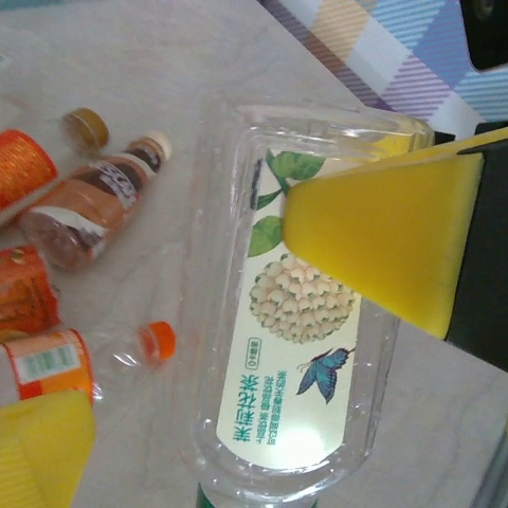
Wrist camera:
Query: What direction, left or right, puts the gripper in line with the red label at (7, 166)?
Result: left
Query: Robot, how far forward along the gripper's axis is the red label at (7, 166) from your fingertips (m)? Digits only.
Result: 0.237
